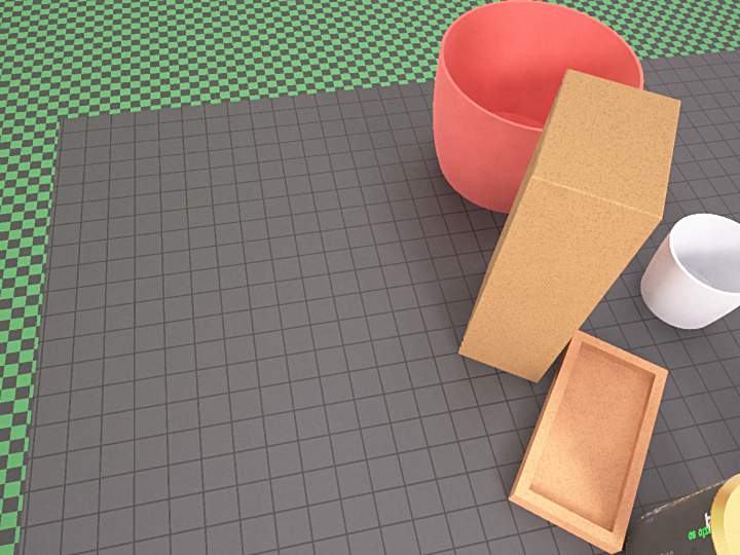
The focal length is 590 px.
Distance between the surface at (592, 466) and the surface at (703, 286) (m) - 0.15 m
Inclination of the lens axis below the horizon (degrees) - 58°
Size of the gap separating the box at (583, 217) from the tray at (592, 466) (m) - 0.01 m
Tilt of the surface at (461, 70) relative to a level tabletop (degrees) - 84°
